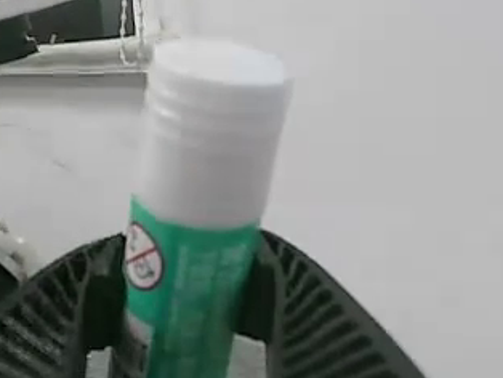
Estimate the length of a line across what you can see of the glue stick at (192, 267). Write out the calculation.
Real size ~ 2.0 cm
Edges: (124, 258), (245, 275)
Size in pixels = sqrt((245 - 124)**2 + (275 - 258)**2) = 122 px
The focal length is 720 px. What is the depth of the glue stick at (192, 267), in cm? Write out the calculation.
Depth = focal length * real size / size in pixels = 720 * 2.0 / 122 = 11.8 cm
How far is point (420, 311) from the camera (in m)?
0.510
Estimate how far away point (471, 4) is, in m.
0.456
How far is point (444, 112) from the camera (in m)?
0.479
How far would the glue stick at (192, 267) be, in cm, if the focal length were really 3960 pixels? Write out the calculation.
Depth = focal length * real size / size in pixels = 3960 * 2.0 / 122 = 64.9 cm
